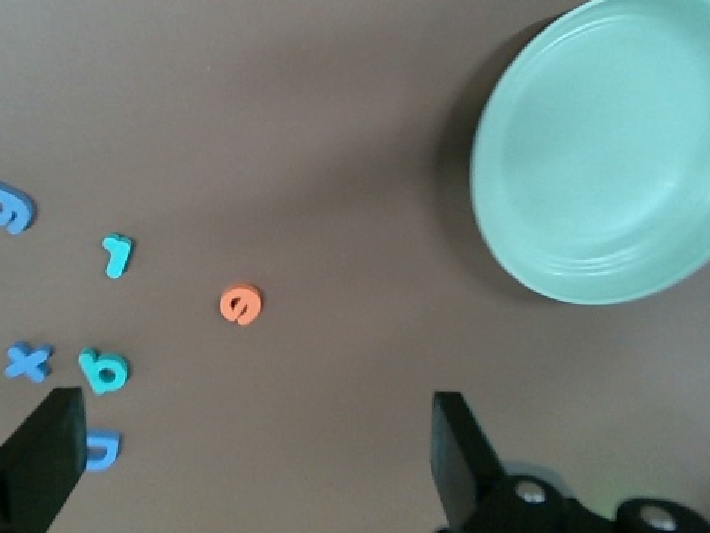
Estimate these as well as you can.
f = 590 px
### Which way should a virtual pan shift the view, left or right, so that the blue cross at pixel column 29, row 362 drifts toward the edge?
Right

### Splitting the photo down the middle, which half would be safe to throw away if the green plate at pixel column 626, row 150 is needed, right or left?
Left

